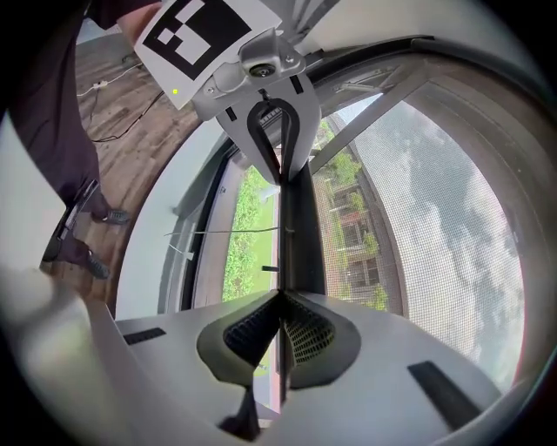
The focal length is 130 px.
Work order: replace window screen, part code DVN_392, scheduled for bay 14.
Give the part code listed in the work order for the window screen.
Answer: The part code for the window screen is DVN_392.
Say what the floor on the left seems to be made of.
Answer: The floor seems to be made of wood or wood-look planks.
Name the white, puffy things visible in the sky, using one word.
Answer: Clouds
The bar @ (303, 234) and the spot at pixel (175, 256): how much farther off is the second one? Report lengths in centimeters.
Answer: roughly 72.5 cm
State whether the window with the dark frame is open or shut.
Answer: Partly open
